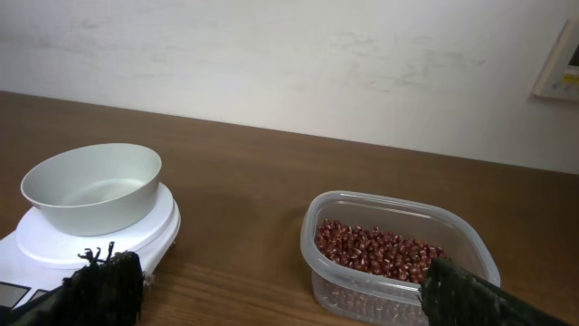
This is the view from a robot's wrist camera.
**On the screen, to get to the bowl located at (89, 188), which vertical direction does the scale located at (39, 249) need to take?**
up

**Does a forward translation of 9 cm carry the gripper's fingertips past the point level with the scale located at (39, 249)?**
no

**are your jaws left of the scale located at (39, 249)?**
no

